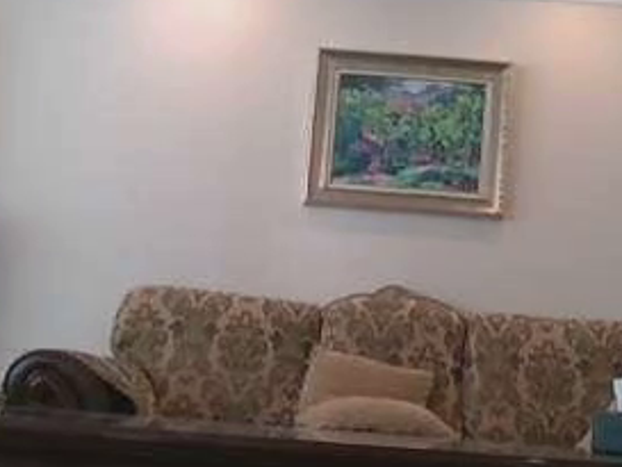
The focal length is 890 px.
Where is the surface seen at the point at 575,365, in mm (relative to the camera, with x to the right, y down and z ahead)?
(927, 465, 3058)

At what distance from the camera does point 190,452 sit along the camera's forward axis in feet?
4.33

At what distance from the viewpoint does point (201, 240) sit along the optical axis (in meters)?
3.58

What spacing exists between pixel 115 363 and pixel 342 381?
760 millimetres

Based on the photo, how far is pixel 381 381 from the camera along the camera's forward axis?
9.969 feet

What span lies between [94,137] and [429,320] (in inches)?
61.06

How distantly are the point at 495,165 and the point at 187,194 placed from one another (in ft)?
4.04

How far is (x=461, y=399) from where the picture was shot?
3094mm

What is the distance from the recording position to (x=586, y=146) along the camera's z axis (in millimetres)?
3571

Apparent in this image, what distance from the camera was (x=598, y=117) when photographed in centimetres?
359.4

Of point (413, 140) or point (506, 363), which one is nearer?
point (506, 363)

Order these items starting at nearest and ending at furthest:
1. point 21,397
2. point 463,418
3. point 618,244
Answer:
1. point 21,397
2. point 463,418
3. point 618,244

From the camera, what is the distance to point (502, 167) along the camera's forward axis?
3553 millimetres

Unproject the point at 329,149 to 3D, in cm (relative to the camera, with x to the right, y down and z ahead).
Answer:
(7.6, -33.2, 361.6)

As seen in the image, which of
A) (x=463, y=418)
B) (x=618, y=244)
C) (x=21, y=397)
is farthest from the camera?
(x=618, y=244)

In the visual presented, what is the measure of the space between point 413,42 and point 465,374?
1413 mm

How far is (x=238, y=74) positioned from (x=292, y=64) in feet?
0.74

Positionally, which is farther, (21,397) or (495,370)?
(495,370)

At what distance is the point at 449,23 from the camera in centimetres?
370.9

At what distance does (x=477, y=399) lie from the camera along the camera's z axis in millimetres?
3062

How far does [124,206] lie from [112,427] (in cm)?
235.7

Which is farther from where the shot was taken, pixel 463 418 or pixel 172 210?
pixel 172 210

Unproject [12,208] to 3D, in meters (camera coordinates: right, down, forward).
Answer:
(-1.189, -0.094, 3.643)
